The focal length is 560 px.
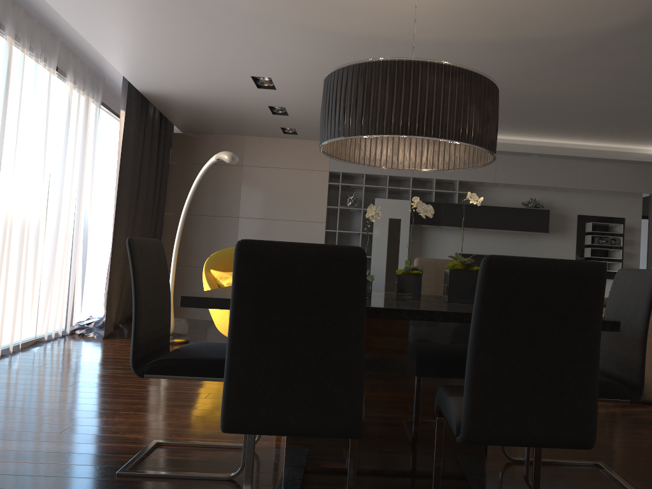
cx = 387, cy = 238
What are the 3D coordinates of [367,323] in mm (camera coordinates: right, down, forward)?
(-88, 375, 2474)

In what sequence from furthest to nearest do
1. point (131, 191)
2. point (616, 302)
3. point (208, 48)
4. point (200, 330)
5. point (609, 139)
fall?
point (609, 139) → point (200, 330) → point (131, 191) → point (208, 48) → point (616, 302)

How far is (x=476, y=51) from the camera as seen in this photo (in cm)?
409

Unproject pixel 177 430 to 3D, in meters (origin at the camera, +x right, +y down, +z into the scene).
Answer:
(-1.07, 0.98, 2.86)

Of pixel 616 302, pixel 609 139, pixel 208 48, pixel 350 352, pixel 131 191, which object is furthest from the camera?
pixel 609 139

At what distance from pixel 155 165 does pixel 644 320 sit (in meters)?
6.04

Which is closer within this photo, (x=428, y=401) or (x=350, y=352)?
(x=350, y=352)

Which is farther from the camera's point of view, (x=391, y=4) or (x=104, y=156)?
(x=104, y=156)

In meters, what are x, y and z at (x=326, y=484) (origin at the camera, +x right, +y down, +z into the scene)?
(-0.25, 1.01, 2.29)

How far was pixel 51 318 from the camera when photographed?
520cm

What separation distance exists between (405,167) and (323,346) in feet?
4.88

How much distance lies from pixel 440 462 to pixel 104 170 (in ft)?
19.1

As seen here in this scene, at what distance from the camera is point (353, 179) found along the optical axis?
7941 mm

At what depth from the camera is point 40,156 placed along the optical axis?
4725 mm

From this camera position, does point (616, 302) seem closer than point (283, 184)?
Yes

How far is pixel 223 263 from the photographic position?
577 centimetres

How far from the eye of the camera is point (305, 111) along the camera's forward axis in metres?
6.10

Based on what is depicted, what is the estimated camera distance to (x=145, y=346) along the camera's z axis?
234 cm

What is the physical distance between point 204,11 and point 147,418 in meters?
2.57

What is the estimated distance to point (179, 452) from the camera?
8.38 feet

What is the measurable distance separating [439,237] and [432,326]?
5.55 metres

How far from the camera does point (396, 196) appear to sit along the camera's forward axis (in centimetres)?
796

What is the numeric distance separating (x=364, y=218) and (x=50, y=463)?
5827 millimetres
